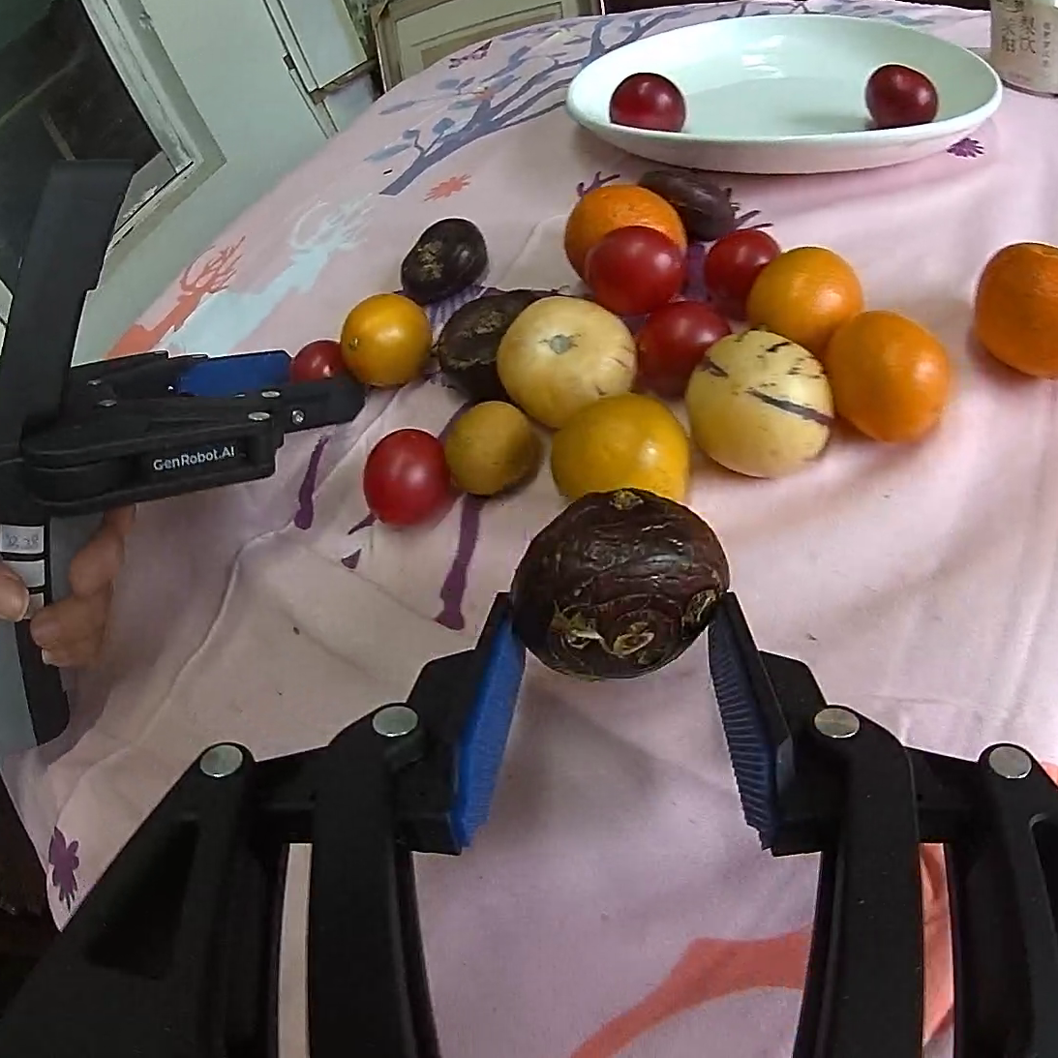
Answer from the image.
- To swap the places of the lone orange at <1040, 308> and the dark purple wrinkled fruit at <620, 595>, which way in the image must the dark purple wrinkled fruit at <620, 595> move, left or right?
Options: right | left
- right
- With pixel rows counted downward from the top edge, which has the smaller row number, the dark purple wrinkled fruit at <620, 595> or the lone orange at <1040, 308>?
Options: the dark purple wrinkled fruit | the lone orange
- the lone orange
